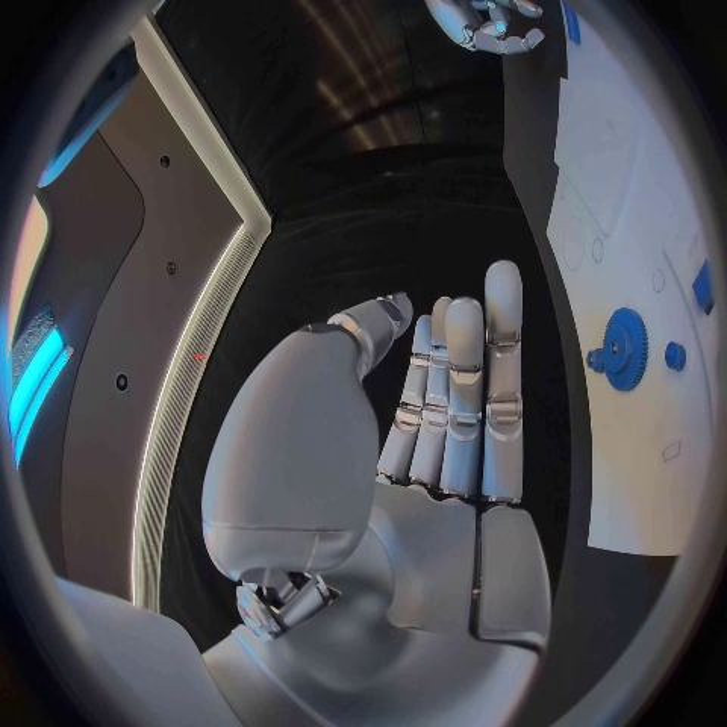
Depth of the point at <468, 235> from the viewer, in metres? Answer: About 0.70 metres
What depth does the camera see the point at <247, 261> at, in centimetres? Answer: About 144 centimetres
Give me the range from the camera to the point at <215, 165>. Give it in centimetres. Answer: About 113 centimetres
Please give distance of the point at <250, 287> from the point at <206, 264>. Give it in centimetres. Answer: About 46 centimetres
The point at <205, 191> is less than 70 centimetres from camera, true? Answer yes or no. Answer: No
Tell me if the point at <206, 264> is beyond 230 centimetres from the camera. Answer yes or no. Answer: No
